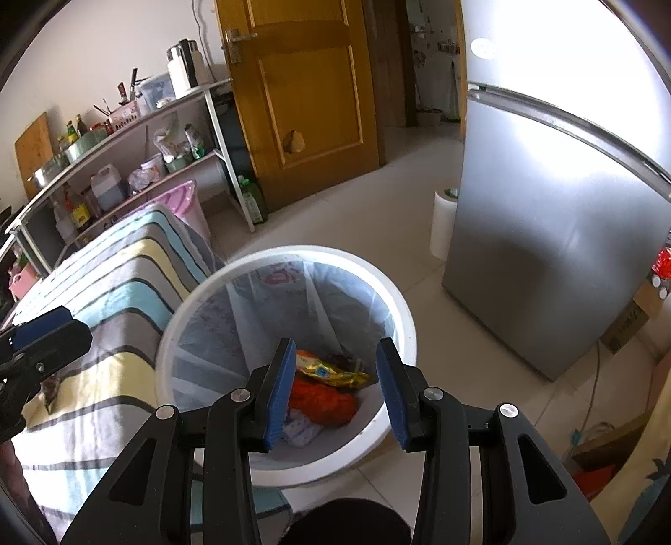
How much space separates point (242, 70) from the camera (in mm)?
771

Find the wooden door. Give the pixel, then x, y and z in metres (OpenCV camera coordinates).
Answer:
[310,92], at (-0.110, -0.912, 1.000)

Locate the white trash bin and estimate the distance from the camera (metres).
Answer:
(289, 468), 0.134 metres

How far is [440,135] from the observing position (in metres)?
2.050

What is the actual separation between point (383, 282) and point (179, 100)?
39.46 inches

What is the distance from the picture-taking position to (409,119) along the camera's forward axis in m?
2.251

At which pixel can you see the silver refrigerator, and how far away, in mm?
[545,252], 385 mm

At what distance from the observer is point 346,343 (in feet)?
1.162

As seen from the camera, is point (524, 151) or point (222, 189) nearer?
point (524, 151)

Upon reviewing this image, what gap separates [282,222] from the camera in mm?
1199

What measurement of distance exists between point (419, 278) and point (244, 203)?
80.2cm

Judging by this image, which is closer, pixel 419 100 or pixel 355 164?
pixel 355 164

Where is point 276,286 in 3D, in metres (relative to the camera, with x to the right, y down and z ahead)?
(-0.070, 0.006, 0.308)

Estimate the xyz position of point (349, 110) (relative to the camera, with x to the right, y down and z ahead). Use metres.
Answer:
(0.082, -0.914, 1.162)

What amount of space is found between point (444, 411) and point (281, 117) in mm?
1273

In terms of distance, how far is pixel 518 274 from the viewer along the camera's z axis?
474 millimetres

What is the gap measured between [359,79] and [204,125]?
0.855 meters

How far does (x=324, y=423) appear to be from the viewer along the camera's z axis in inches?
10.92

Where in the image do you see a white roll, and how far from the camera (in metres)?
[443,227], 0.790 metres

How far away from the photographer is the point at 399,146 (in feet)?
6.036

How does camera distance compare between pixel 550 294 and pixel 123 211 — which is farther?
pixel 123 211
